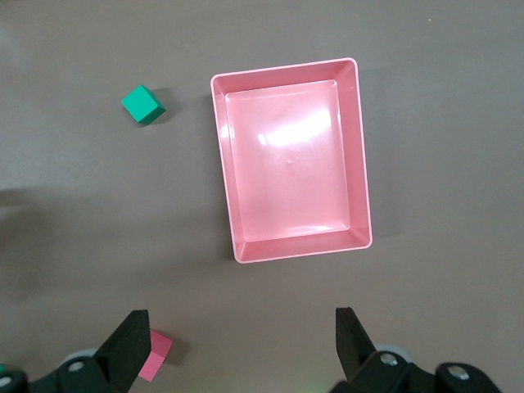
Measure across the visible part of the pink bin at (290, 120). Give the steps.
Real size ≈ 31.9 cm
Opposite edges: (282, 66), (306, 254)
Size in pixels = √((306 - 282)² + (254 - 66)²) = 190 px
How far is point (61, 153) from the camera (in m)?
0.627
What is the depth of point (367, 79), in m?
0.605
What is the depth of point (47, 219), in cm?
64.4
